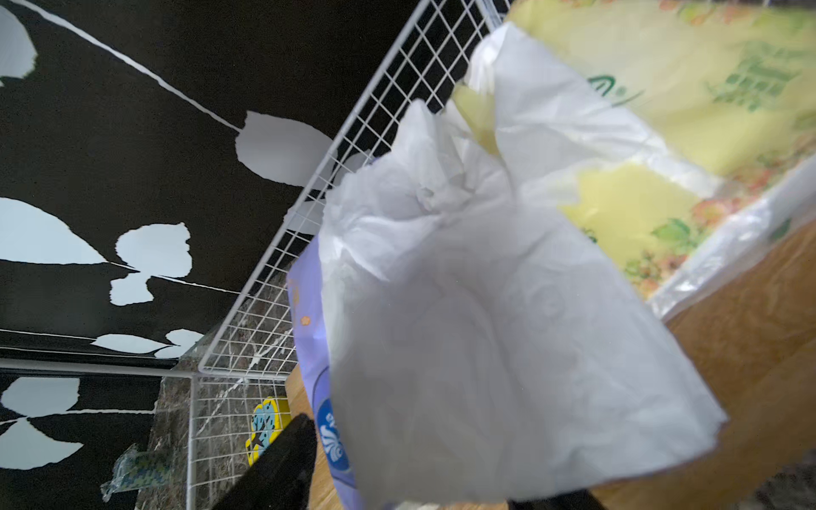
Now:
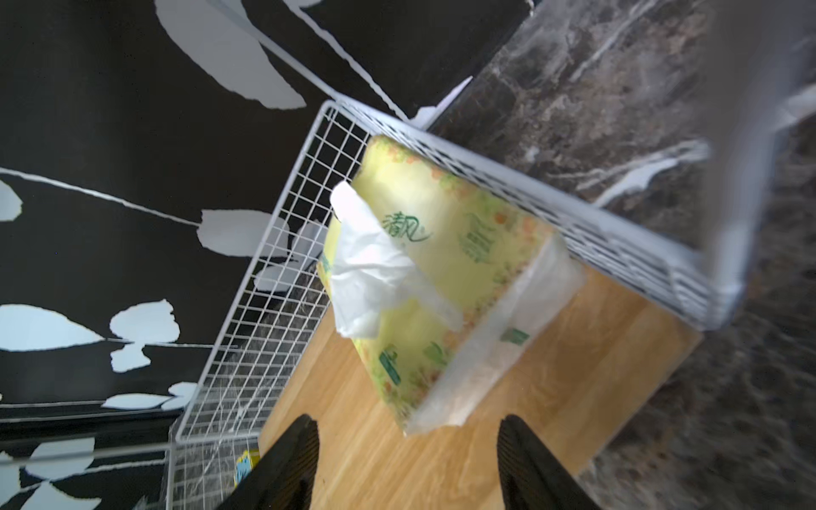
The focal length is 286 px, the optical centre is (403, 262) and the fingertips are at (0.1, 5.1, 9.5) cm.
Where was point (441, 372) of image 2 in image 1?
[687, 255]
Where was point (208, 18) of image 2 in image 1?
out of view
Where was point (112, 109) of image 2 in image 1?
out of view
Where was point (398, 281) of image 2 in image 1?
[604, 140]
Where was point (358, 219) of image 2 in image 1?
[528, 69]
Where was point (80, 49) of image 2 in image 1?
out of view
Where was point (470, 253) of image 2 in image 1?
[736, 100]
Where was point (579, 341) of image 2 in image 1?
out of view
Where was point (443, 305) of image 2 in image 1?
[685, 171]
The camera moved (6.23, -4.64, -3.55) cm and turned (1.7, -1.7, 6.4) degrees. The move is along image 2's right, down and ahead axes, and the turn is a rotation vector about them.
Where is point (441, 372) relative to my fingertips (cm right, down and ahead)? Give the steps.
Match in image 1: (687, 255)
Lens distortion: small
Without the rotation = (687, 255) rotated by (-1.7, 1.7, -6.4) degrees = (702, 230)
Disparity in x = 702 − 441 = 261 px
Pixels from centre = 702 − 403 = 299 px
Depth = (focal length × move right − pixels from centre × move ahead) / disparity = (286 × 6.23 − 299 × (-3.55)) / 261 = (1781.78 − (-1061.45)) / 261 = 2843.23 / 261 = 10.9 cm
Right of the camera ≈ 1.4 cm
Down from the camera ≈ 3.9 cm
From the fingertips = (right, down, depth) − fingertips = (1.4, 3.9, 10.9) − (0.1, 5.1, 9.5) = (1.3, -1.2, 1.4) cm
If I closed now, would that point be between the fingertips? no
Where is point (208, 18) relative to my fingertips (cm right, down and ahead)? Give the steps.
Match in image 1: out of view, so can't triangulate
Depth by eye ≈ 17.4 cm
Right of the camera ≈ -11.9 cm
Down from the camera ≈ -13.9 cm
From the fingertips = (right, down, depth) − fingertips = (-11.9, -13.9, 17.4) − (0.1, 5.1, 9.5) = (-12.0, -19.0, 7.9) cm
If I closed now, would that point be between the fingertips? no
